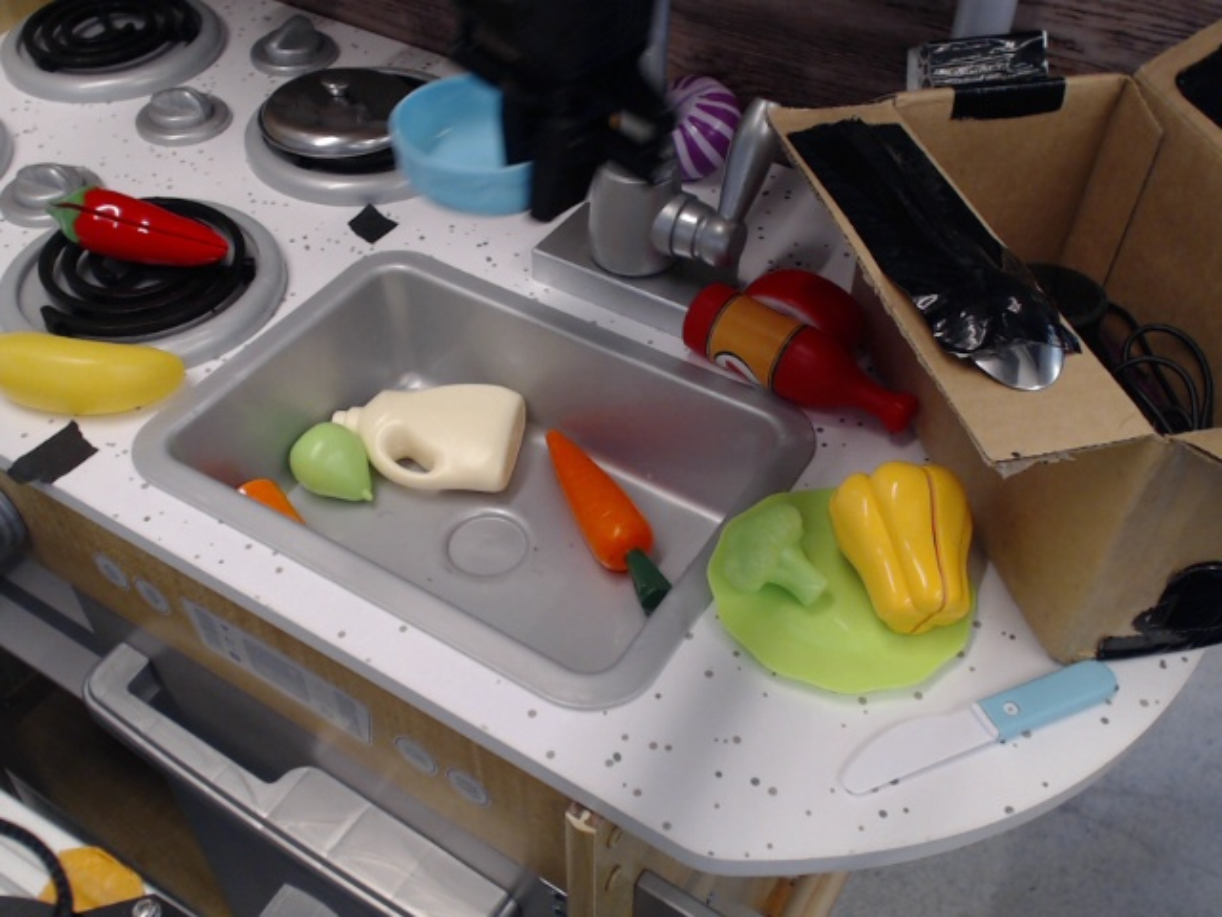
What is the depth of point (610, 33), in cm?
40.6
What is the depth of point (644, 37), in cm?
42.4
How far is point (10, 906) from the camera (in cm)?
26.2
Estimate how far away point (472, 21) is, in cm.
43.5
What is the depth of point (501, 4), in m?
0.429
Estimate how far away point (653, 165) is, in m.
0.411
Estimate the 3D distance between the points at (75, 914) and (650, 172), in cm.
28.7
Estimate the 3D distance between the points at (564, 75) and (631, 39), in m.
0.033
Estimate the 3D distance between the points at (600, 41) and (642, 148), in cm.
3.9
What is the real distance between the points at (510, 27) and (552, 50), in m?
0.029
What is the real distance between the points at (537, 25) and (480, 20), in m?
0.033
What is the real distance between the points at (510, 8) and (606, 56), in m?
0.045
